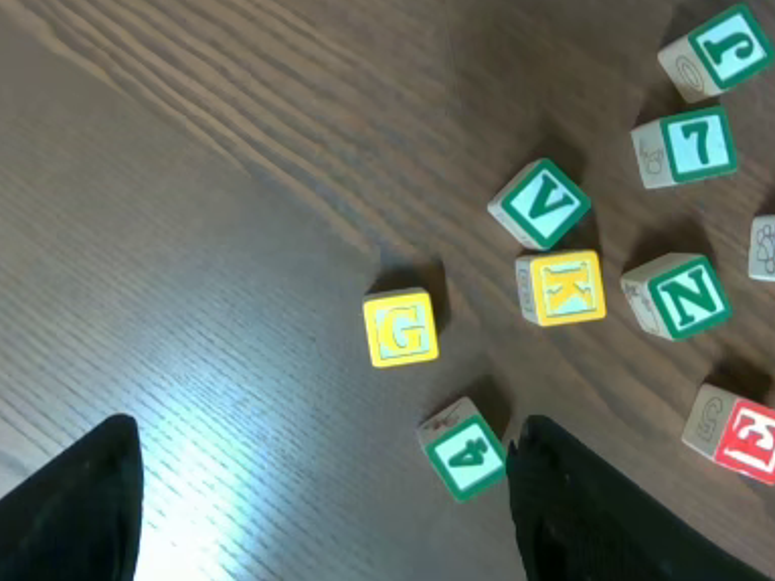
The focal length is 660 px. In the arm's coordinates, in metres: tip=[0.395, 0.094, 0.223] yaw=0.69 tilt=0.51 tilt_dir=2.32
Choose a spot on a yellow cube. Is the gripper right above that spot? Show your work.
Yellow cube: at (399, 310)
Spot straight below the gripper: (331, 313)
Offset right in the picture ≈ 0.031 m
Offset up in the picture ≈ 0.004 m
Picture right, in the arm's axes = (cos(yaw), sin(yaw)) = (cos(0.69), sin(0.69)) = (0.771, 0.637)
Picture up, in the arm's axes = (-sin(yaw), cos(yaw)) = (-0.637, 0.771)
Move = offset right × picture right + offset up × picture up = 0.031 × (0.771, 0.637) + 0.004 × (-0.637, 0.771) = (0.021, 0.023) m
New position = tip + move = (0.395, 0.094) + (0.021, 0.023) = (0.416, 0.117) m
Distance to move = √(0.021² + 0.023²) = 0.031 m
Lined up (within 0.02 m)? 0.031 ≥ 0.02, so no
